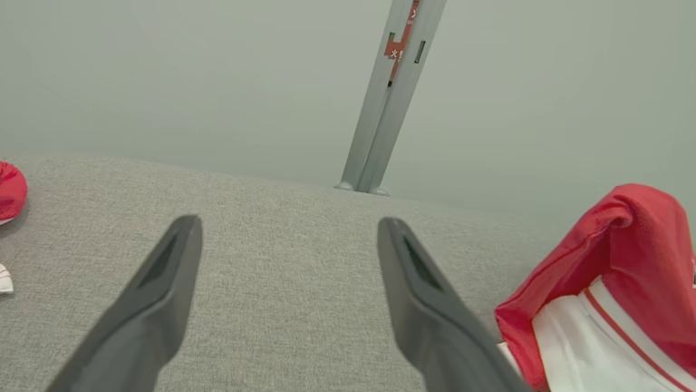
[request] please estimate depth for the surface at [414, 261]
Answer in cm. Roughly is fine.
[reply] 9 centimeters
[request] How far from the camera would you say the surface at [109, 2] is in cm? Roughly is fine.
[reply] 60 centimeters
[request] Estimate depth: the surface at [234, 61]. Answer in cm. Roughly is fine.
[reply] 67 centimeters
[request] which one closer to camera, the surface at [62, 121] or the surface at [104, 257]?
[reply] the surface at [104, 257]
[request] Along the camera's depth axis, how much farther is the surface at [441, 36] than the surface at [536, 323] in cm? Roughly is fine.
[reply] 43 centimeters
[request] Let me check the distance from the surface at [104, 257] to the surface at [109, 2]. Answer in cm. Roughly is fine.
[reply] 49 centimeters
